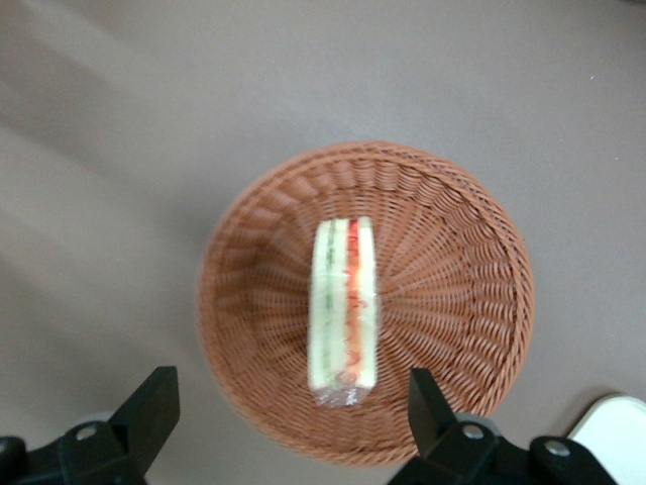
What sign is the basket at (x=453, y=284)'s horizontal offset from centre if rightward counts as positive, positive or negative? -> positive
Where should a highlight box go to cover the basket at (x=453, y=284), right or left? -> right
